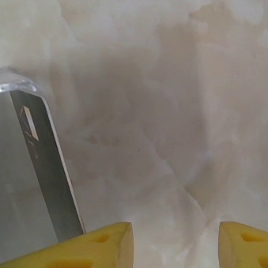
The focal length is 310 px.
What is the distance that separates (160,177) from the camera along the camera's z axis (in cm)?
17.5

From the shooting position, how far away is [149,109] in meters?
0.163

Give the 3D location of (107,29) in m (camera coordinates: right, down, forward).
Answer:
(-0.012, -0.050, 0.150)

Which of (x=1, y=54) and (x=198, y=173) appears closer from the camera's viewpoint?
(x=1, y=54)

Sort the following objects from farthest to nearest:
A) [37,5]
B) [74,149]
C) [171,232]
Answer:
[171,232], [74,149], [37,5]

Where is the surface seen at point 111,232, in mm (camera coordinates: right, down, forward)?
(-6, 26, 85)

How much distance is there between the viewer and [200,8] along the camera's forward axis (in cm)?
15.2

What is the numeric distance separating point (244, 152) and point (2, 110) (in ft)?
0.429

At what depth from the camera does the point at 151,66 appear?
0.157 m

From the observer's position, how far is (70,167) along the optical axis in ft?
0.548

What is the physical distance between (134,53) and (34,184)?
83 mm

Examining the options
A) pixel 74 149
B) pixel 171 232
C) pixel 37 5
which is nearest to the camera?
pixel 37 5

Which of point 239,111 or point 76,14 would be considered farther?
point 239,111

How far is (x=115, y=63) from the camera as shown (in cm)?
15.5

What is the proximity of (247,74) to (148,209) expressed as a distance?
9.4cm

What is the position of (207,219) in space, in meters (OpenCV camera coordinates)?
(0.045, 0.052, 0.188)

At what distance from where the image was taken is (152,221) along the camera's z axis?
0.183 m

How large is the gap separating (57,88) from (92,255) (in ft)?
0.324

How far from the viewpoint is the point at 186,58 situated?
15.8 cm

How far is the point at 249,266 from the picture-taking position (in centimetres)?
6.5

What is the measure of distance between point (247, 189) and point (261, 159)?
2.1 cm

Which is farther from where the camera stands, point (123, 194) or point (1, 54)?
point (123, 194)

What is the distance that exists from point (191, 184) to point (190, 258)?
5.1 centimetres
